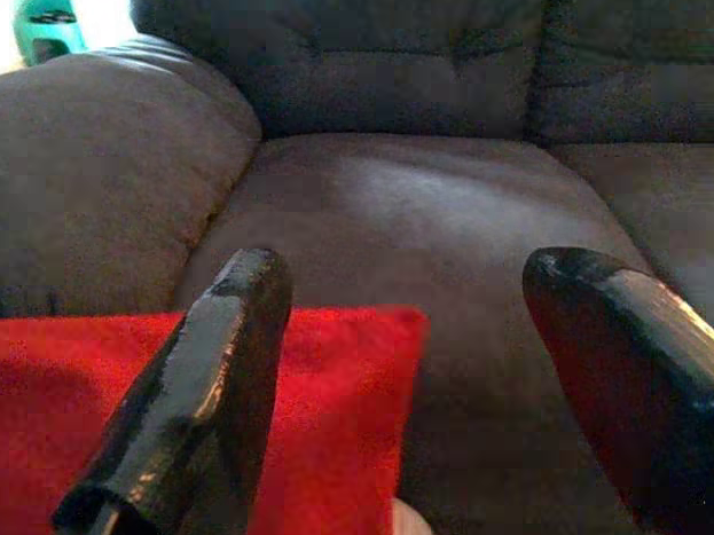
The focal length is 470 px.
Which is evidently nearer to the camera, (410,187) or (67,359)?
(67,359)

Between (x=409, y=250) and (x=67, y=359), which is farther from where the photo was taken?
(x=409, y=250)

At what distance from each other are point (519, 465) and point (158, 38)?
2.443ft

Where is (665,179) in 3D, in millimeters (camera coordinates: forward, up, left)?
(614, 118, -412)

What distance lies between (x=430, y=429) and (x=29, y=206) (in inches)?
13.41

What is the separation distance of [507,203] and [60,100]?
454 mm

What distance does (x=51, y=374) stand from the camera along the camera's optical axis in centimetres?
26.1

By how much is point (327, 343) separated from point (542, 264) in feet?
0.77

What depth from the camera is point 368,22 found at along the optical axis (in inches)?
26.93

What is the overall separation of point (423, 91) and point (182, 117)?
37.4 cm

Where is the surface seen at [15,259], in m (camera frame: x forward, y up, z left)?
(0.293, 0.005, 0.217)

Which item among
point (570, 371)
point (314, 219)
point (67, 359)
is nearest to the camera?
point (570, 371)

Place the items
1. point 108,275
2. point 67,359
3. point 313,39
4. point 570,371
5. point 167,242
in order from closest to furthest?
point 570,371 < point 67,359 < point 108,275 < point 167,242 < point 313,39

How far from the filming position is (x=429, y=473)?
1.330ft

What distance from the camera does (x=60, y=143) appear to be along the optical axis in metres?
0.37

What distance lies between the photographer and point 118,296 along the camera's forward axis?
1.099 feet

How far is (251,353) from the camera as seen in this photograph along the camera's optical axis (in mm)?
69

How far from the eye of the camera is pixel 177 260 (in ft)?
1.34

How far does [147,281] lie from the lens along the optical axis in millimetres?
362

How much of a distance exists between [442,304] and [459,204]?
0.15 meters

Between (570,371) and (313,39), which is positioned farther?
(313,39)

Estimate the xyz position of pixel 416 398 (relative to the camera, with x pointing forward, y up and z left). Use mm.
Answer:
(380, -106, -49)

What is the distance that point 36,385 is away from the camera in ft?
0.85
